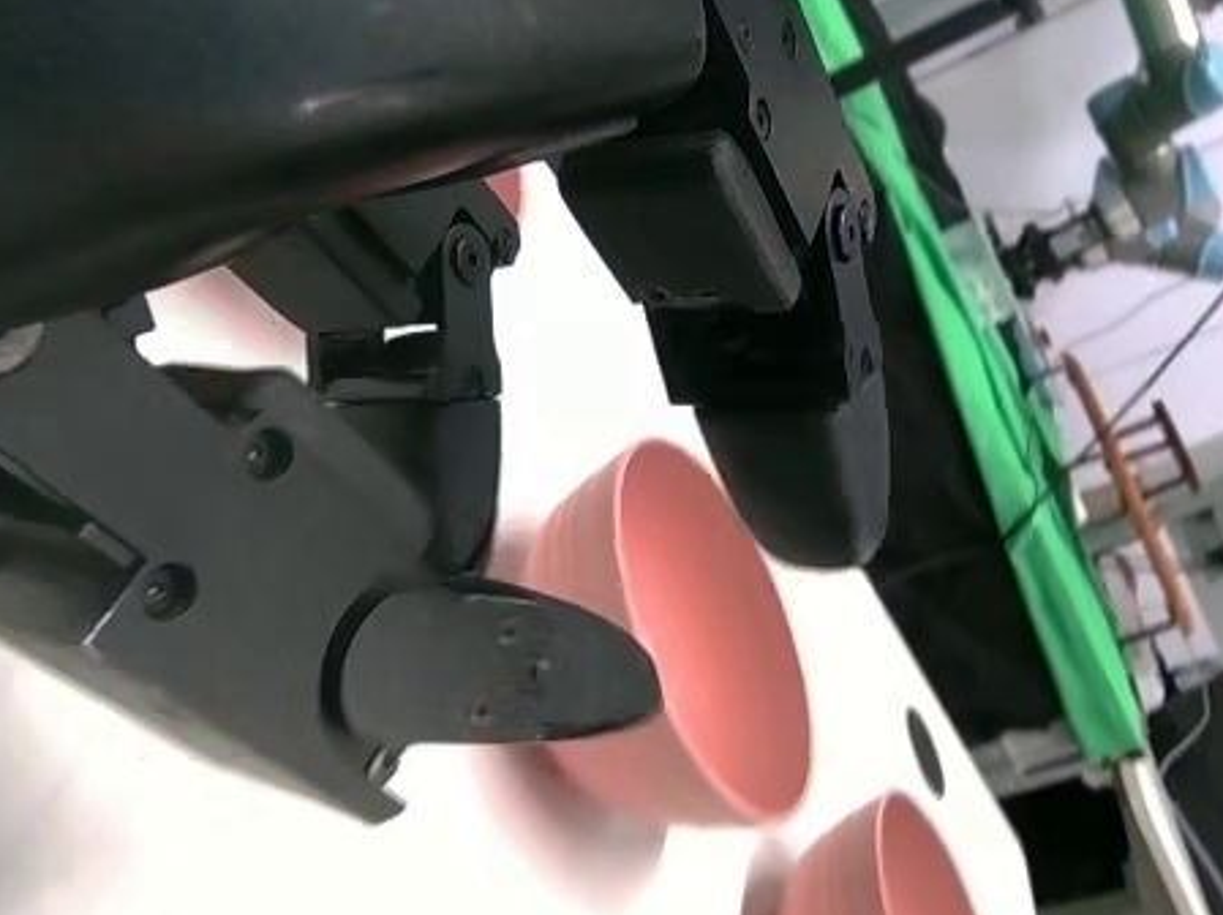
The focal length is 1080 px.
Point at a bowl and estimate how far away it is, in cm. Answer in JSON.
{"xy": [646, 543], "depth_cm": 35.3}
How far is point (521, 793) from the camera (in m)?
0.289
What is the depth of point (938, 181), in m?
1.273
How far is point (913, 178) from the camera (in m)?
1.101
